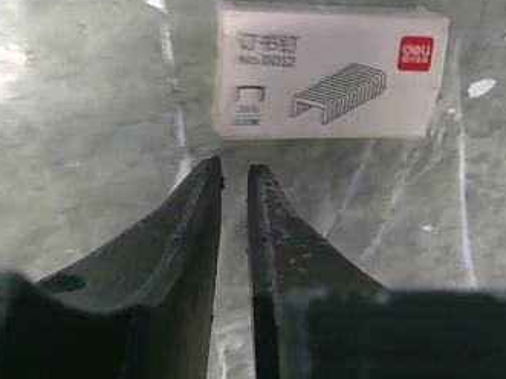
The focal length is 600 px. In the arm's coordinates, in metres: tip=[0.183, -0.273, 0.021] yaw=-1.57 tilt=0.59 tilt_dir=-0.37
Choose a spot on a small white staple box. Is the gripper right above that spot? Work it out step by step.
Small white staple box: at (301, 69)
Spot straight below the gripper: (225, 155)
Error right in the picture ≈ 0.015 m
Error up in the picture ≈ 0.028 m
Picture right, in the arm's axes = (cos(yaw), sin(yaw)) = (cos(-1.57), sin(-1.57)) = (0.001, -1.000)
Picture up, in the arm's axes = (-sin(yaw), cos(yaw)) = (1.000, 0.001)
Move = error right × picture right + error up × picture up = 0.015 × (0.001, -1.000) + 0.028 × (1.000, 0.001) = (0.028, -0.015) m
Target = tip + move = (0.183, -0.273) + (0.028, -0.015) = (0.211, -0.288) m
Length of the move = √(0.028² + (-0.015)²) = 0.032 m
Lined up (within 0.02 m)? 0.032 ≥ 0.02, so no
